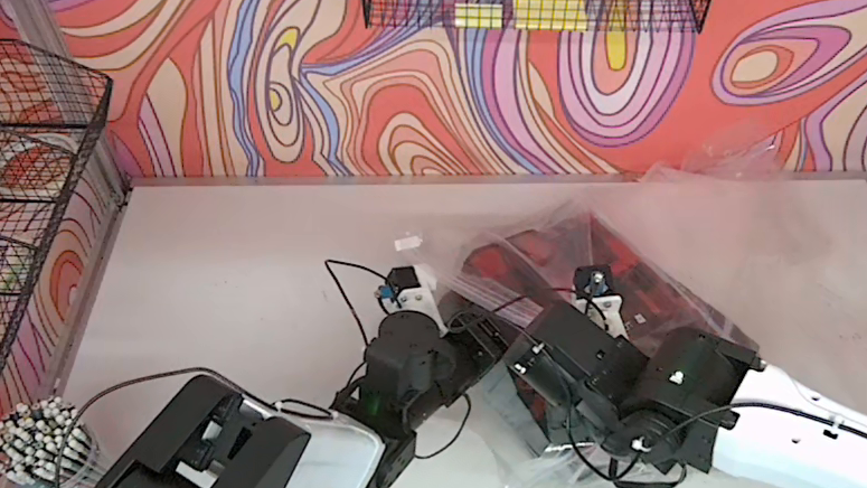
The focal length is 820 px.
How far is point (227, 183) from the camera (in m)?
1.271
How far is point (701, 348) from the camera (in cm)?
56.0
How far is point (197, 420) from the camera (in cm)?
53.6
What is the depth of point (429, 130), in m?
1.206
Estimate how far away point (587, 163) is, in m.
1.262
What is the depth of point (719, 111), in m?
1.185
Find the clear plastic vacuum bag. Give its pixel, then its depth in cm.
(601, 345), 57.8 cm
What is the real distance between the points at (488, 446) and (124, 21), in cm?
72.6
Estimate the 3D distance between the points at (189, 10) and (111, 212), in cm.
37.1
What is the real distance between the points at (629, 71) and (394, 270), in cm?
48.4
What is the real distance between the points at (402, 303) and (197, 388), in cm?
33.3
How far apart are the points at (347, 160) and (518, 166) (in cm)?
26.1
